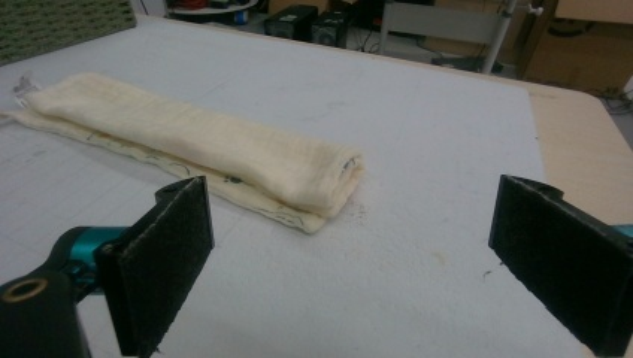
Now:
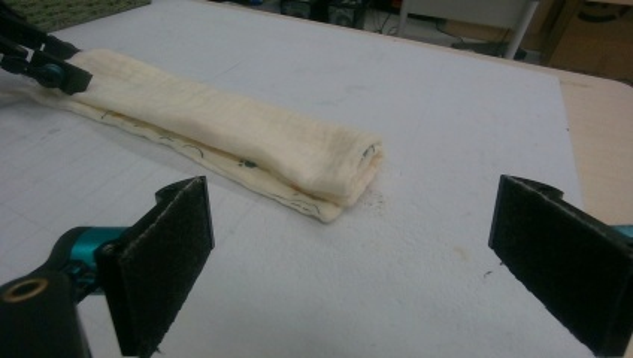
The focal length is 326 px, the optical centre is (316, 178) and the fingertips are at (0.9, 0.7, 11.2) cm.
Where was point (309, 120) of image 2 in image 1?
[292, 136]
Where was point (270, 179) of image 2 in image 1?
[256, 194]
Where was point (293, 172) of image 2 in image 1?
[278, 186]
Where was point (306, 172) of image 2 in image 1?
[290, 186]
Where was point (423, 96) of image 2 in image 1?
[401, 110]
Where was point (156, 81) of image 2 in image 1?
[142, 102]
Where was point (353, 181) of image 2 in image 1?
[334, 192]
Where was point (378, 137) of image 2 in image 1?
[358, 151]
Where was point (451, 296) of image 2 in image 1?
[430, 299]
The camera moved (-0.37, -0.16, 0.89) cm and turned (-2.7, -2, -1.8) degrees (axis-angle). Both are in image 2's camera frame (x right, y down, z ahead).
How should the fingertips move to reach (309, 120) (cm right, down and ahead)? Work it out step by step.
Same point in image 1: (292, 136)
Lens distortion: small
Without the rotation = (292, 136) rotated by (2.7, 2, 1.8) degrees = (305, 120)
Disparity in x = 305 − 309 = -4 px, too small to triangulate
Estimated depth ≈ 24.5 cm
Right of the camera = (x − centre x) × depth / focal length = (309 − 316) × 24.5 / 326 = -0.5 cm
Down from the camera = (y − centre y) × depth / focal length = (120 − 178) × 24.5 / 326 = -4.4 cm
From the fingertips = (right, down, depth) − fingertips = (-0.5, -4.4, 24.5) − (0.9, 0.7, 11.2) = (-1.4, -5.1, 13.3) cm
If I closed now, would that point be between the fingertips? no
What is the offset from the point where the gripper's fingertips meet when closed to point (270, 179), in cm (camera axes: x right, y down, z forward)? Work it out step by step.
Same point in image 1: (256, 194)
Lens distortion: small
Without the rotation = (256, 194) rotated by (2.7, 2, 1.8) degrees = (268, 177)
Disparity in x = 268 − 270 = -2 px, too small to triangulate
Estimated depth ≈ 21.6 cm
Right of the camera = (x − centre x) × depth / focal length = (270 − 316) × 21.6 / 326 = -3.0 cm
Down from the camera = (y − centre y) × depth / focal length = (179 − 178) × 21.6 / 326 = 0.1 cm
From the fingertips = (right, down, depth) − fingertips = (-3.0, 0.1, 21.6) − (0.9, 0.7, 11.2) = (-3.9, -0.6, 10.4) cm
If I closed now, would that point be between the fingertips? no
